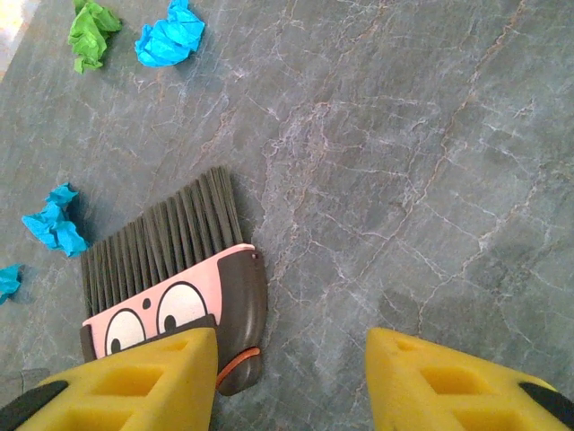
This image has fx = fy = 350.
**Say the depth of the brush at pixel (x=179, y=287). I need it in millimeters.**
199 mm

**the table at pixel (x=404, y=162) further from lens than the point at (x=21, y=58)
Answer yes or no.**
no

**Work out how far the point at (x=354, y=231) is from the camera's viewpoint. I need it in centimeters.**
17.0 cm

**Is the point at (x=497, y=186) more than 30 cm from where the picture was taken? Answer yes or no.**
no

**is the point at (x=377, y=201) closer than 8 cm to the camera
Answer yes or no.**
no

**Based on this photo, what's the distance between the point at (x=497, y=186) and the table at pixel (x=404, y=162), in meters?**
0.040 m

